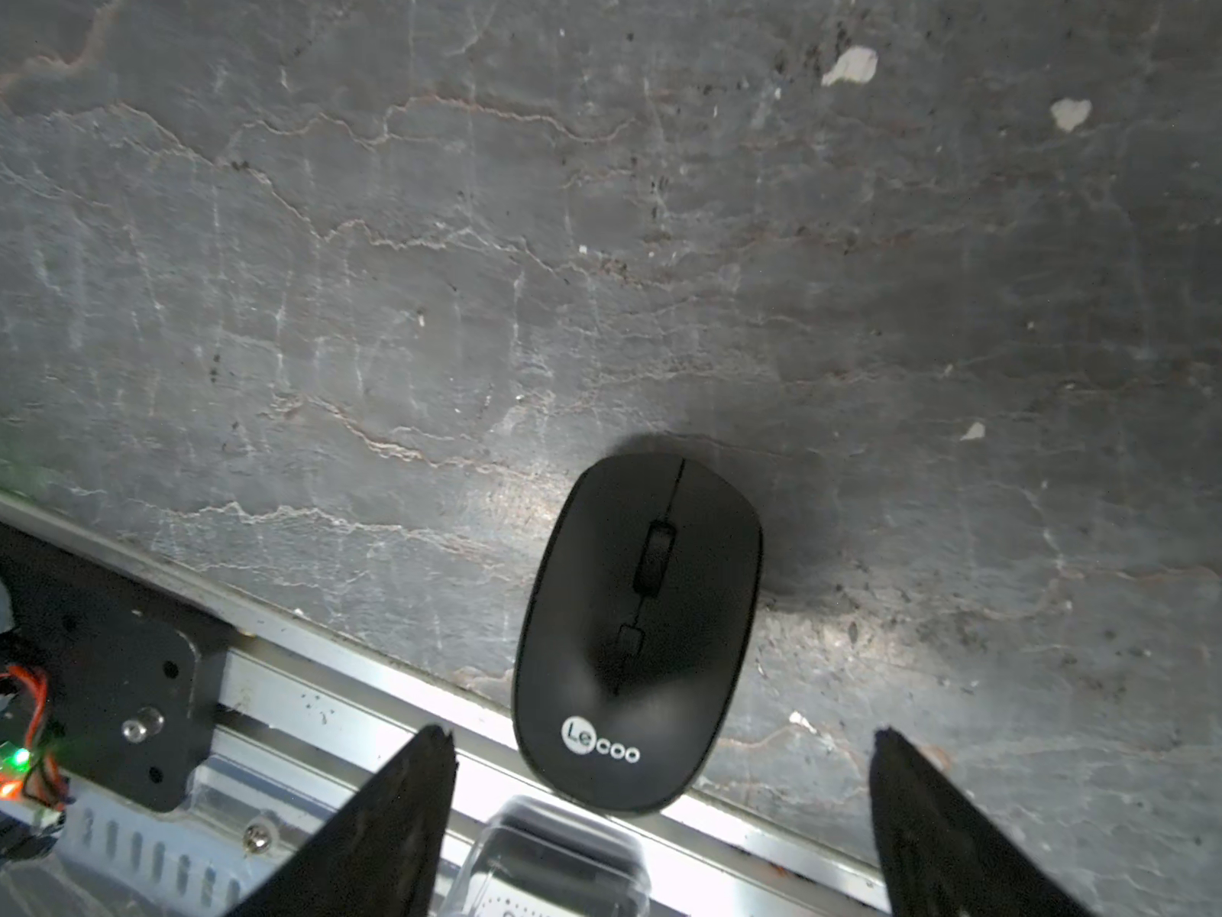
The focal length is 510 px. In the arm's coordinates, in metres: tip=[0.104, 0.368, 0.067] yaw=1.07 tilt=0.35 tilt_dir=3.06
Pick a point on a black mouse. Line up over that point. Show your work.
Black mouse: pixel (638, 631)
Going straight down, the gripper lands at: (688, 659)
Offset right in the picture ~ -0.012 m
Offset up in the picture ~ 0.006 m
Picture right, in the arm's axes = (cos(yaw), sin(yaw)) = (cos(1.07), sin(1.07)) = (0.480, 0.877)
Picture up, in the arm's axes = (-sin(yaw), cos(yaw)) = (-0.877, 0.480)
Move = offset right * picture right + offset up * picture up = -0.012 * (0.480, 0.877) + 0.006 * (-0.877, 0.480) = (-0.011, -0.008) m
Target = tip + move = (0.104, 0.368) + (-0.011, -0.008) = (0.093, 0.360) m
Length of the move = sqrt((-0.011)**2 + (-0.008)**2) = 0.014 m
Lined up before the move (within 0.02 m)? 0.014 < 0.02, so yes
